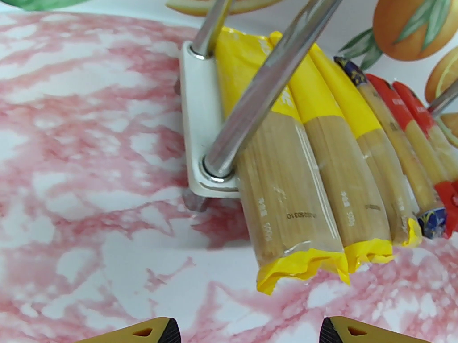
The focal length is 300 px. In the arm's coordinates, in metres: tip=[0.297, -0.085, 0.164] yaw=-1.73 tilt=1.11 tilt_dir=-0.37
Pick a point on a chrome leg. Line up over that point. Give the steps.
Chrome leg: pixel (263, 90)
Spot straight below the gripper: (159, 342)
Gap right in the image ≈ 0.016 m
Gap up in the image ≈ 0.116 m
Image right, in the arm's axes = (cos(yaw), sin(yaw)) = (cos(-1.73), sin(-1.73)) = (-0.159, -0.987)
Image up, in the arm's axes = (-sin(yaw), cos(yaw)) = (0.987, -0.159)
Move = gap right × image right + gap up × image up = 0.016 × (-0.159, -0.987) + 0.116 × (0.987, -0.159) = (0.112, -0.034) m
New position = tip + move = (0.297, -0.085) + (0.112, -0.034) = (0.409, -0.119) m
Distance to move = √(0.112² + (-0.034)²) = 0.117 m
Already lined up (within 0.02 m)? 0.117 ≥ 0.02, so no
